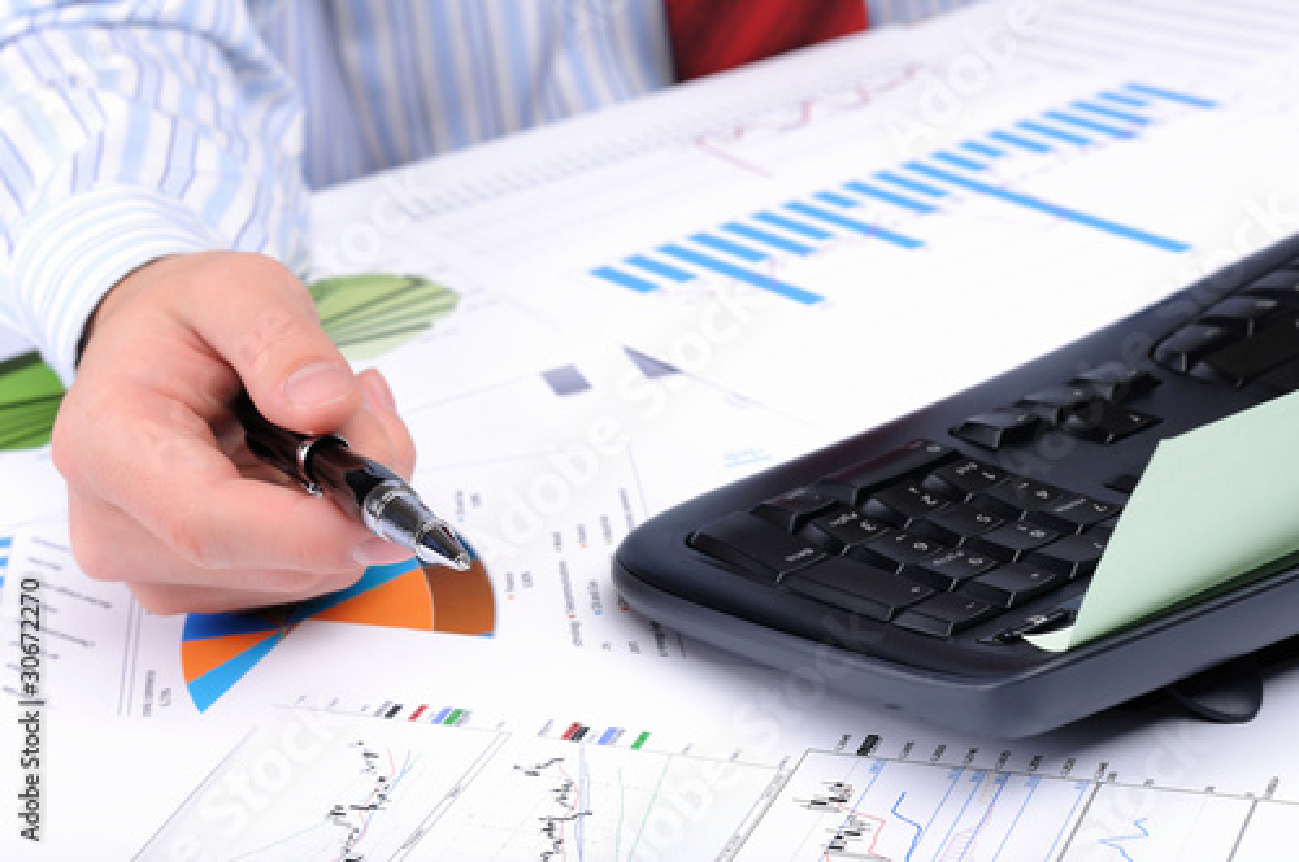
Q: Not the length, the width: how wide is the pen?
A: 1.4 cm
Q: Camera-to-pen range?
A: 58.2 cm
